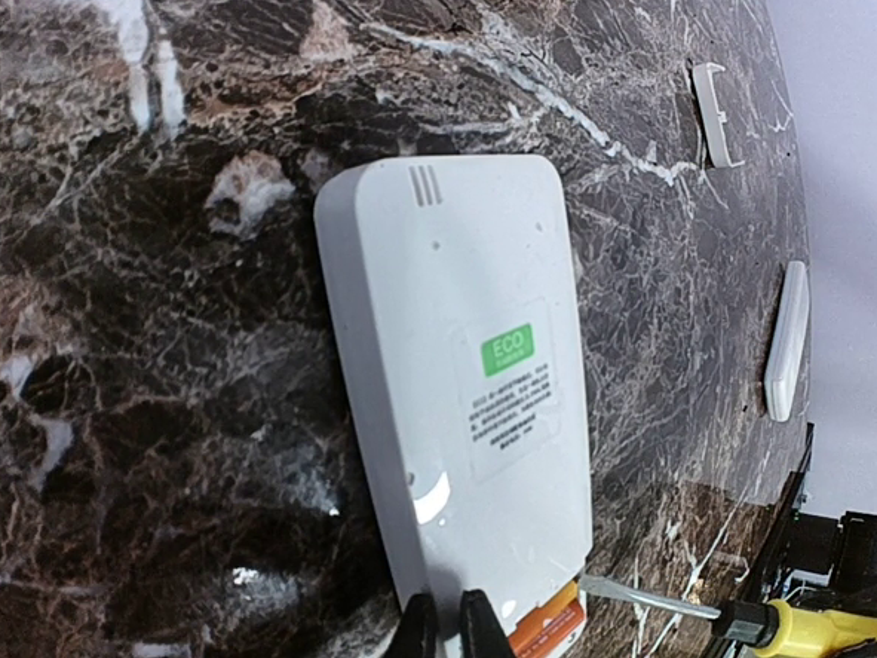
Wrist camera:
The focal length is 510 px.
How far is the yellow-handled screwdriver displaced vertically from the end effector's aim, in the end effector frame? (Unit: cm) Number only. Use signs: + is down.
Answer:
+3.7
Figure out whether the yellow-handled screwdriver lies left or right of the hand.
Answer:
right
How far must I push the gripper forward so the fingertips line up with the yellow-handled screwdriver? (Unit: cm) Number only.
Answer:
0.5
